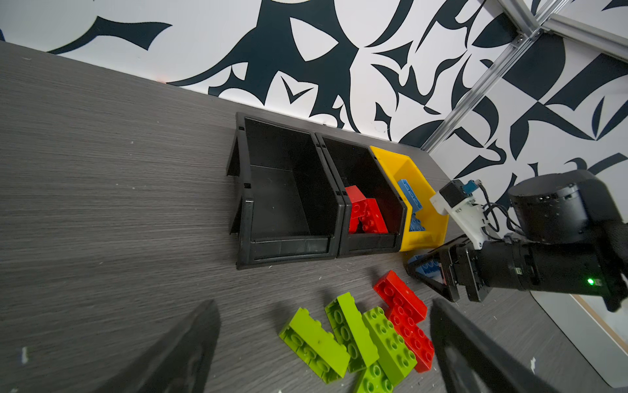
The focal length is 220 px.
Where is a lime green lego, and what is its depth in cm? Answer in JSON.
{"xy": [306, 337], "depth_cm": 20.2}
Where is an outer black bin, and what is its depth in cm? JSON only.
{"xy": [291, 203], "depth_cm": 34.2}
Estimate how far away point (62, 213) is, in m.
0.205
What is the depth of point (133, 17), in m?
0.359
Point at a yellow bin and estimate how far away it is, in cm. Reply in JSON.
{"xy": [400, 168], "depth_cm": 48.5}
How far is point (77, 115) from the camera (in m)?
0.277
